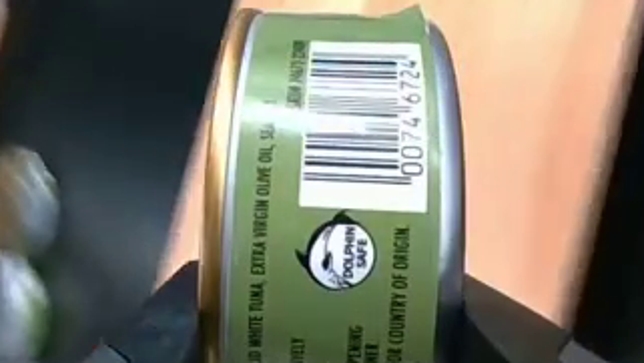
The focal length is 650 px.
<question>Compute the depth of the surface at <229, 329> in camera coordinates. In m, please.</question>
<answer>That's 0.081 m.</answer>
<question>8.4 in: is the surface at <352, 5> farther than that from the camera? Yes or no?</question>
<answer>Yes</answer>
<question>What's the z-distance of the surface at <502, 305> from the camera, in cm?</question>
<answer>About 8.8 cm.</answer>
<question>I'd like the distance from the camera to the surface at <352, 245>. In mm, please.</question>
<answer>Somewhere near 80 mm.</answer>
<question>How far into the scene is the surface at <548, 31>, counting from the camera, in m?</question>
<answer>That's 0.229 m.</answer>
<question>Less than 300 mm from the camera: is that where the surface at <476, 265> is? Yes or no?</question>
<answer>Yes</answer>
